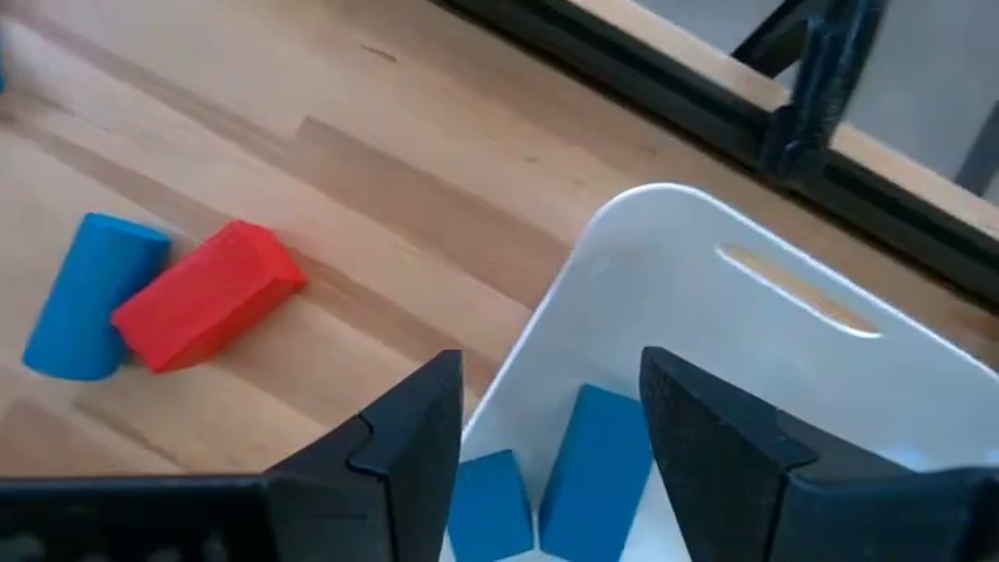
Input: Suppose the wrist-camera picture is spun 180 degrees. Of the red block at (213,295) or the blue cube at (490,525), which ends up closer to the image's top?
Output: the blue cube
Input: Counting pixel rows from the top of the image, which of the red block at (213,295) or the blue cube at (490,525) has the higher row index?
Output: the blue cube
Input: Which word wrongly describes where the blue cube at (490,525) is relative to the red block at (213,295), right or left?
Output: left
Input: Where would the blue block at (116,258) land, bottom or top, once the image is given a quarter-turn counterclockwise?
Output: bottom
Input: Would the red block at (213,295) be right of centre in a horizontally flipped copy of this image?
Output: yes
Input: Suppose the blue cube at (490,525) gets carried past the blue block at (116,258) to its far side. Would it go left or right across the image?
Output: left
